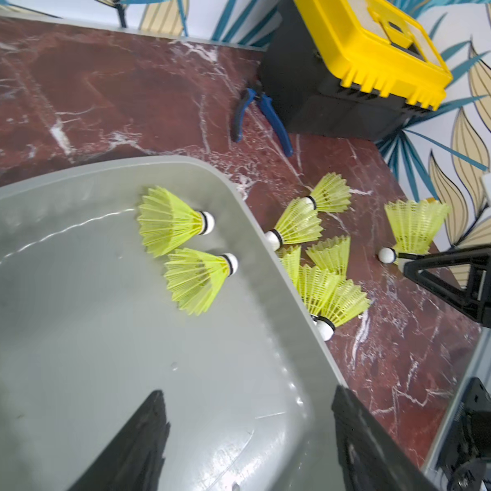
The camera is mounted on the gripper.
The tray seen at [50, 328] lies at roughly 9.1 in from the camera.
Relative to the jaws, the side-to-side position of the neon yellow shuttlecock seen at [328, 254] is 4.3 in right.
To be level with the neon yellow shuttlecock seen at [328, 254], the gripper must still advance 10.8 in.
Aligning the TCP with the tray requires a shift to the left.
